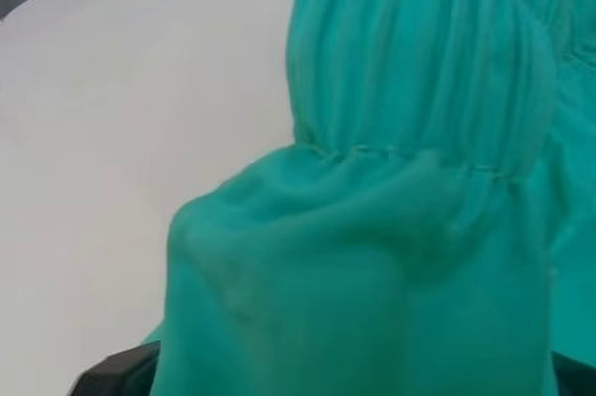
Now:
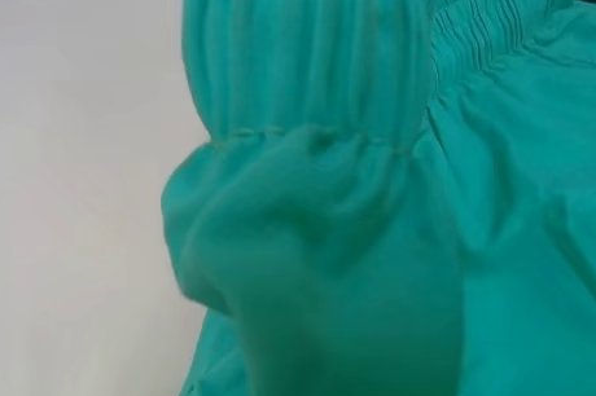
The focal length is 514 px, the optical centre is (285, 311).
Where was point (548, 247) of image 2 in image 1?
out of view
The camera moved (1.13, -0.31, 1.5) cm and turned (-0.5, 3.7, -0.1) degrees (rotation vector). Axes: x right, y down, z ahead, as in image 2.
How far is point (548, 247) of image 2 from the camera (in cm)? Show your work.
In image 1: out of view, so can't triangulate
Depth ≈ 14.9 cm
